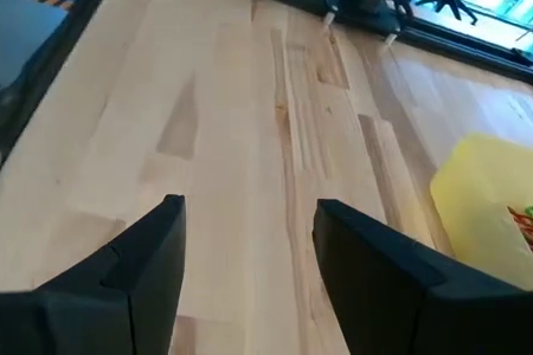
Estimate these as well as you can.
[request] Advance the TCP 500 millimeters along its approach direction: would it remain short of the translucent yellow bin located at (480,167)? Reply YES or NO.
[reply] NO
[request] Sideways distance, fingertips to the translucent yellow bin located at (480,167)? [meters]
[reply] 0.216 right
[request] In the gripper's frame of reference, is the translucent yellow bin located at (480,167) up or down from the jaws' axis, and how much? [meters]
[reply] 0.081 down
